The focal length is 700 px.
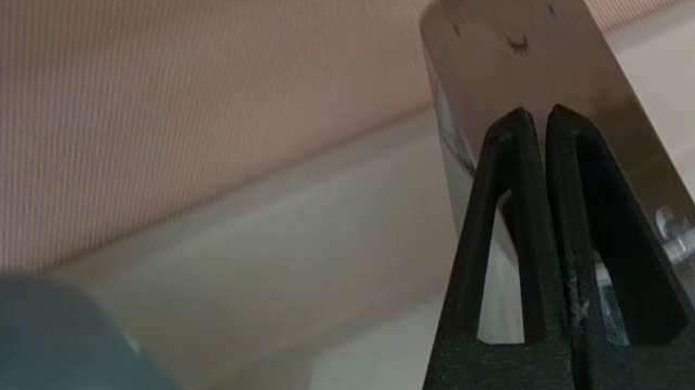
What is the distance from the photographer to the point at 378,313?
322mm

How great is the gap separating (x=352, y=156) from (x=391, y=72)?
3.6 cm

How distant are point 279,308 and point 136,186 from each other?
0.258 feet

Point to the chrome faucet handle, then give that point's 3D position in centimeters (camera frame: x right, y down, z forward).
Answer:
(532, 56), at (3.8, -2.8, 13.8)

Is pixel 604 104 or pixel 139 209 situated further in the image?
pixel 139 209

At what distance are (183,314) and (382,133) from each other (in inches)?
4.00

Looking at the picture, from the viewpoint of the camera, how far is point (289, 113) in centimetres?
25.7

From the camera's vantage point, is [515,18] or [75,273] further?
[75,273]

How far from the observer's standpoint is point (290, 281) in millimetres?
290

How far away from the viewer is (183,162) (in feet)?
0.836

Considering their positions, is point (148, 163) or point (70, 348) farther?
point (148, 163)

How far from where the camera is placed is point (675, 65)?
292mm

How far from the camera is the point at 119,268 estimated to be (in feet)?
0.878

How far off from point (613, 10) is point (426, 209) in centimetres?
11.7

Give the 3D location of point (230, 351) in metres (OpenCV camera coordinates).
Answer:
(-0.046, 0.064, 0.302)

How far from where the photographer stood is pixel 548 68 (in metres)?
0.135

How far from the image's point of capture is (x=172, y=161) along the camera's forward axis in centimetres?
25.3

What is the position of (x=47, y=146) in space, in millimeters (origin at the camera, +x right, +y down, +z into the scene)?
(-91, -16, 234)
